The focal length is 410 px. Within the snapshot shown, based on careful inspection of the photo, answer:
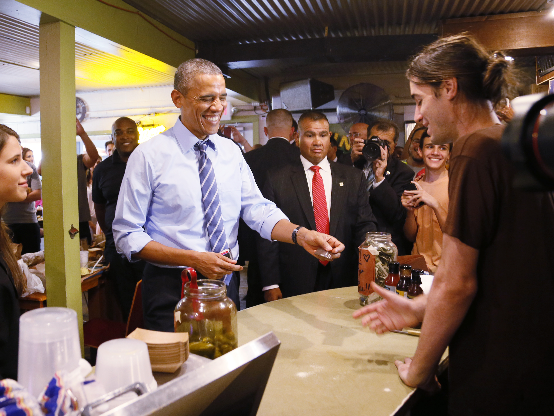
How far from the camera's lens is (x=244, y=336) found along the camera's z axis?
4.68 ft

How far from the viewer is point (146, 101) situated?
8532mm

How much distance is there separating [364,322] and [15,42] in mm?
5630

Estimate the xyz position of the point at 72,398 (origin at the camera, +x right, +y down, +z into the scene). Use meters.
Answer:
(-0.28, 0.26, 0.56)

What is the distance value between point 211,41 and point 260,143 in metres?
3.77

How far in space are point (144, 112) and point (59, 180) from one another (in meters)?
6.11

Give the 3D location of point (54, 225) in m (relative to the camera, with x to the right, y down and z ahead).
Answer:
(-1.59, 0.12, 2.92)

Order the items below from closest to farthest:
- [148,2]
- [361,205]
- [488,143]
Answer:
[488,143]
[361,205]
[148,2]

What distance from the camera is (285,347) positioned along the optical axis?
1361mm

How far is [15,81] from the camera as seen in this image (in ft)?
24.8

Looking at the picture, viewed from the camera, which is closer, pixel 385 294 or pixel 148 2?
pixel 385 294

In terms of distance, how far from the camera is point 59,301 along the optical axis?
2.95 meters

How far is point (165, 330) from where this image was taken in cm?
176

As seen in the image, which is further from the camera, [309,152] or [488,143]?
[309,152]

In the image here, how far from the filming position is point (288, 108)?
23.8 feet

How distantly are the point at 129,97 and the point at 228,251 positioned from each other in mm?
7977

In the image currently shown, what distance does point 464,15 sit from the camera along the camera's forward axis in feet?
14.3

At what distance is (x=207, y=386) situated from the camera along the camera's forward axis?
58cm

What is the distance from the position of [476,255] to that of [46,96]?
3.01 meters

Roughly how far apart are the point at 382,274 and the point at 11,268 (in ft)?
4.49

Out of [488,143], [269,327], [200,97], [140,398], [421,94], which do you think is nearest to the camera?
[140,398]

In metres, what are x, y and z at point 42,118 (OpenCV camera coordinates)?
(-1.67, -0.63, 2.92)

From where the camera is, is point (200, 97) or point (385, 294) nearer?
point (385, 294)
